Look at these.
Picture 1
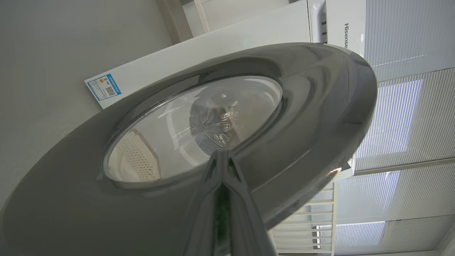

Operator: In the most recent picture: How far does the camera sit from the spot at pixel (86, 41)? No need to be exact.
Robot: It's 57 cm away.
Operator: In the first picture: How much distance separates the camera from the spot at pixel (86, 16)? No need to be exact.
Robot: I'd estimate 58 cm.
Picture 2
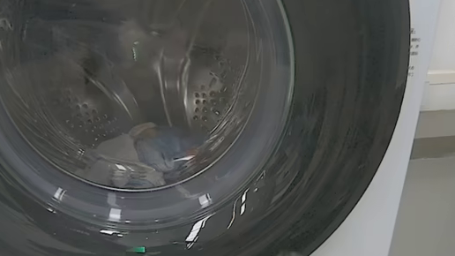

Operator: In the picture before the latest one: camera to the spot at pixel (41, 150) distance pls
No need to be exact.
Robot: Somewhere near 41 cm.
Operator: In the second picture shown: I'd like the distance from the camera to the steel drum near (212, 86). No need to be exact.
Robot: Its depth is about 40 cm.
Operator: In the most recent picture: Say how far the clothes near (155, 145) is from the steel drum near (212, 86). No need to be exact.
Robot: I get 8 cm.
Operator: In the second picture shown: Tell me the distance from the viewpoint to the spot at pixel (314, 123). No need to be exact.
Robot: Estimated at 38 cm.
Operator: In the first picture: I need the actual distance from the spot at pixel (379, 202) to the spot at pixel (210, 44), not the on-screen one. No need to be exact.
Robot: approx 210 cm
